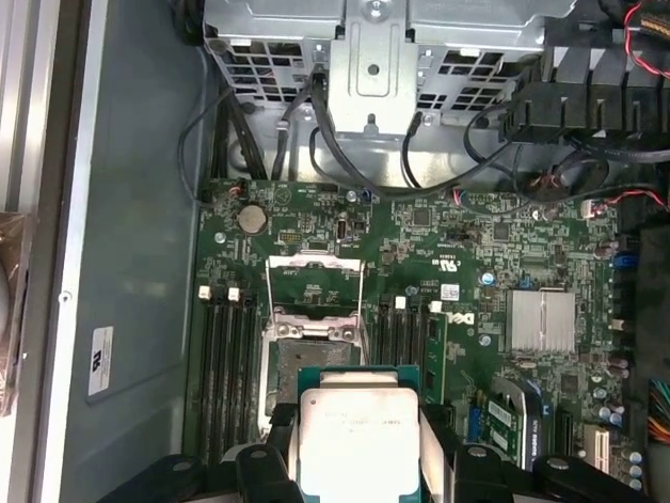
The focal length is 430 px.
<question>Could you tell me how far apart point (169,190) and the cpu cover located at (314,261) really are? Measure in cm. A rough figure will do. Don't use digits.</question>
<answer>eleven centimetres</answer>
<question>Judging from the image, how far is point (435,265) from point (227,384)? Measure in cm. A rough figure will do. Don't use digits.</question>
<answer>seventeen centimetres</answer>
<question>How far is the cpu cover located at (314,261) from where the picture was taken? Measure in cm. A rough figure will do. Don't use digits.</question>
<answer>thirty-one centimetres</answer>
<question>From the camera's point of view, is point (169,190) more than 55 centimetres away?</question>
<answer>no</answer>
<question>How far back from the lens is point (227,384)? Measure in cm. A rough figure will do. Don't use digits.</question>
<answer>thirty centimetres</answer>
<question>What is the distance between the camera and point (319,404)? Measure in cm. A rough figure will do. Don't use digits.</question>
<answer>fifteen centimetres</answer>
<question>Give me the depth of point (514,53). Measure in cm. A rough figure will do. Don't use digits.</question>
<answer>twenty-four centimetres</answer>
